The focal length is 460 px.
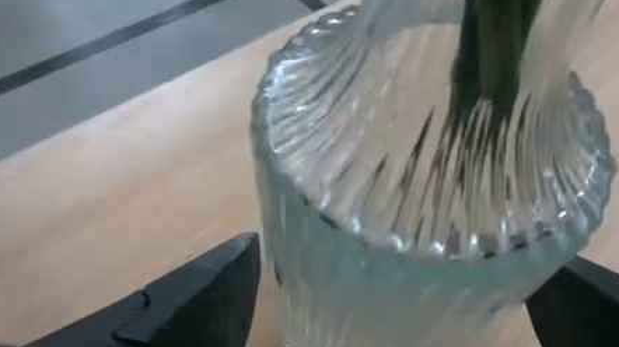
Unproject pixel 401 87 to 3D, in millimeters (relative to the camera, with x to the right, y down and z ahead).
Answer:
(14, -13, 70)

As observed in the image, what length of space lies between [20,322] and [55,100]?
5.427 ft

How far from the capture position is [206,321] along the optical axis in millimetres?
78

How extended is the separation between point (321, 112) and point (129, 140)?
0.413ft

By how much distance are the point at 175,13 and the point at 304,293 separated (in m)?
1.96

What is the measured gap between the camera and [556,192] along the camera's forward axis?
0.07 metres

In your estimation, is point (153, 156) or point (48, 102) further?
point (48, 102)

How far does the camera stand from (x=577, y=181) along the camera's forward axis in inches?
2.72

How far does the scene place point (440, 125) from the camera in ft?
0.22

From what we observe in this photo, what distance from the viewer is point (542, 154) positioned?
68mm

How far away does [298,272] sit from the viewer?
88 millimetres

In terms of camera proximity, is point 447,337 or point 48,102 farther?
point 48,102

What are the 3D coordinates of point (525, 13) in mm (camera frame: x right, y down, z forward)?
(29, -22, 59)

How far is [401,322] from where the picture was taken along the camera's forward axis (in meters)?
0.08

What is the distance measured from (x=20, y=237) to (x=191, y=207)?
54 mm

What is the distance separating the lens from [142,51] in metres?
1.74

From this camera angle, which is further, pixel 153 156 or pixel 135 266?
pixel 153 156
